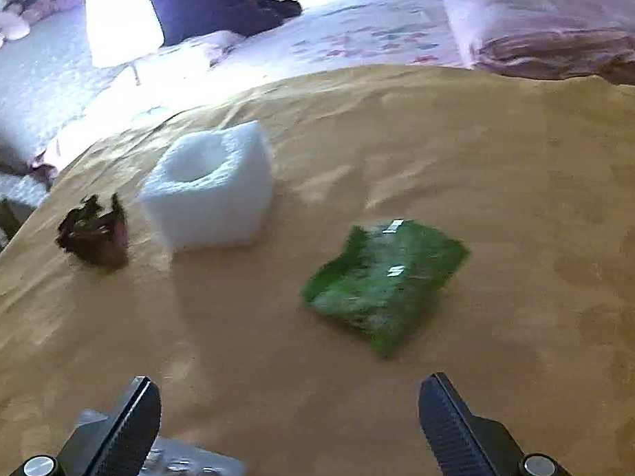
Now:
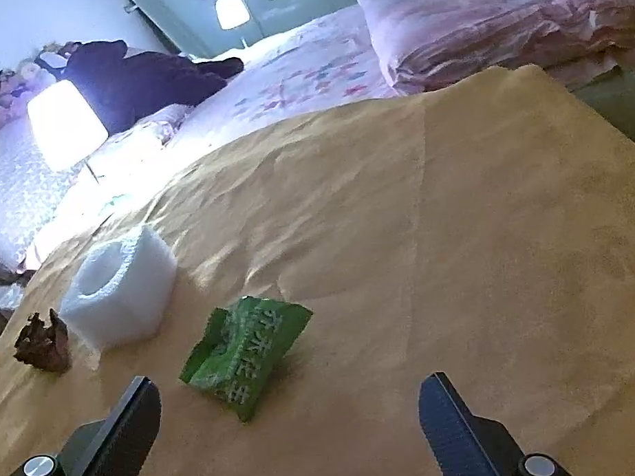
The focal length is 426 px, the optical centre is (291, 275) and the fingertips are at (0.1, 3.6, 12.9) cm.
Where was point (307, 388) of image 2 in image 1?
[458, 333]
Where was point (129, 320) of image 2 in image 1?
[228, 220]
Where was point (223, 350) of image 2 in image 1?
[363, 274]
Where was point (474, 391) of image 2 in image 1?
[620, 364]
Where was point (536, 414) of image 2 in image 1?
out of view
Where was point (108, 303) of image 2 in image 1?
[211, 194]
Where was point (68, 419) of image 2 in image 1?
[124, 328]
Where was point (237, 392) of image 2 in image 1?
[389, 321]
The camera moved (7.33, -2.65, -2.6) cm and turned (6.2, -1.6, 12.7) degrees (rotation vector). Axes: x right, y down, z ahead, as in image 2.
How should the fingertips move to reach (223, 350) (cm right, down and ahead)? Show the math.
Match in image 1: (363, 274)
Lens distortion: small
Without the rotation = (363, 274) rotated by (-6.2, 1.6, -12.7) degrees = (379, 303)
Parallax in x = 379 - 223 = 156 px
Pixels from centre = 379 - 291 = 88 px
Depth = (focal length * move right - pixels from centre * move ahead) / parallax = (426 * 7.33 - 88 * (-2.6)) / 156 = (3122.58 - (-228.8)) / 156 = 3351.38 / 156 = 21.5 cm
Right of the camera = (x - centre x) * depth / focal length = (223 - 291) * 21.5 / 426 = -3.4 cm
Down from the camera = (y - centre y) * depth / focal length = (350 - 275) * 21.5 / 426 = 3.8 cm
From the fingertips = (right, down, depth) - fingertips = (-3.4, 3.8, 21.5) - (0.1, 3.6, 12.9) = (-3.5, 0.2, 8.6) cm
Between the fingers? no
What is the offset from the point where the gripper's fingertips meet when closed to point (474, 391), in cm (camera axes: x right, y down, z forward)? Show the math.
Match in image 1: (620, 364)
Lens distortion: too large to triangulate
Depth: about 15.2 cm
Right of the camera: about 7.2 cm
Down from the camera: about 4.6 cm
From the fingertips = (right, down, depth) - fingertips = (7.2, 4.6, 15.2) - (0.1, 3.6, 12.9) = (7.1, 1.0, 2.3) cm
Between the fingers? no
